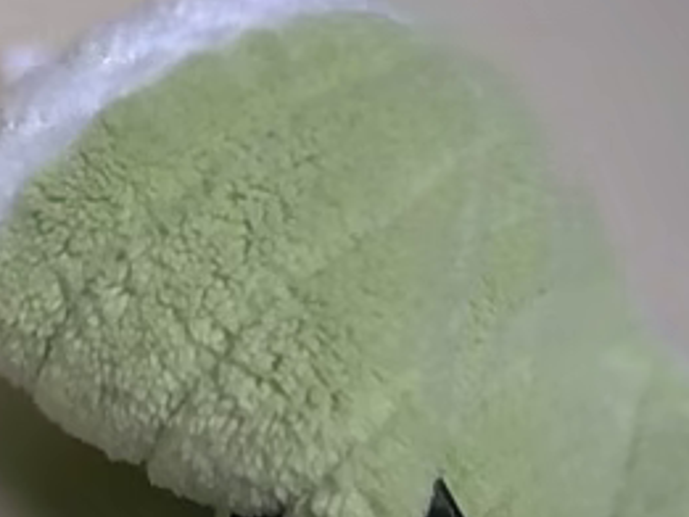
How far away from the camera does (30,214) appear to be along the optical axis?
0.322ft

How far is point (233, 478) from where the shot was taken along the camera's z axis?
0.093m

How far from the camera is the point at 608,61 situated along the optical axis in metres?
0.478

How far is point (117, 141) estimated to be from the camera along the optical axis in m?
0.104

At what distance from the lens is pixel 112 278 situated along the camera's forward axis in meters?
0.097

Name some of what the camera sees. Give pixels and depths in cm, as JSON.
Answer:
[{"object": "towel", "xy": [262, 283], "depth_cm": 10.2}]

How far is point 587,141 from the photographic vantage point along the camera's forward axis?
0.412 m

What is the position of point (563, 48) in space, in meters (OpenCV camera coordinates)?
(0.087, -0.084, 0.444)

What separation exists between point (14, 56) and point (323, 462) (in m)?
0.141

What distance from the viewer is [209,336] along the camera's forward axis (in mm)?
97

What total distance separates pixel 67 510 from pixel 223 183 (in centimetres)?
7.5

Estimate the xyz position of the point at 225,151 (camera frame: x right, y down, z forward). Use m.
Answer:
(-0.013, -0.011, 0.109)

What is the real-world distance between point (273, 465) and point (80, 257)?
2.7 cm

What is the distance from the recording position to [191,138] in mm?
108
